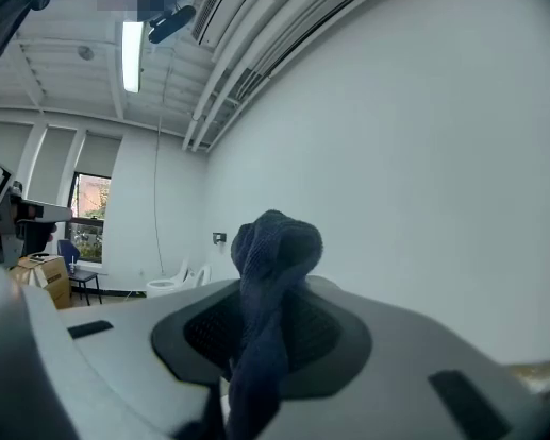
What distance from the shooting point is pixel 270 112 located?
1149 mm

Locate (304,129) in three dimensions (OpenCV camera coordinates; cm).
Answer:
(18.7, -54.4, 86.7)

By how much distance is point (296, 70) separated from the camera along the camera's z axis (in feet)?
3.040

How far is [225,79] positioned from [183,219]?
2100mm

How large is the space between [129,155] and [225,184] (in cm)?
180.0

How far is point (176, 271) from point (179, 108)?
252.2 cm

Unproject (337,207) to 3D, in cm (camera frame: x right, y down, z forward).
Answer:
(28.2, -5.2, 69.7)

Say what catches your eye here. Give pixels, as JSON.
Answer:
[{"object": "dark blue cloth", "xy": [276, 244]}]

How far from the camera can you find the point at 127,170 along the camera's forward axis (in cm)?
181.2

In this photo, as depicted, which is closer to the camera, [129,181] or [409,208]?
[409,208]

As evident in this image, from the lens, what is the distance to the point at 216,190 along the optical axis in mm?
2007

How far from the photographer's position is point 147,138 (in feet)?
6.527

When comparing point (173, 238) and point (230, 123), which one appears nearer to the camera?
point (230, 123)

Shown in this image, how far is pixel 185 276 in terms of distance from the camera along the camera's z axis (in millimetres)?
1729

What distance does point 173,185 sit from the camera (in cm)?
229.3

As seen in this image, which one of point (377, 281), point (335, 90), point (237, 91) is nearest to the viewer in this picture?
point (377, 281)

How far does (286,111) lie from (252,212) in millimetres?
813

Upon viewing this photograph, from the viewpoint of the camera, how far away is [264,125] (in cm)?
121.0
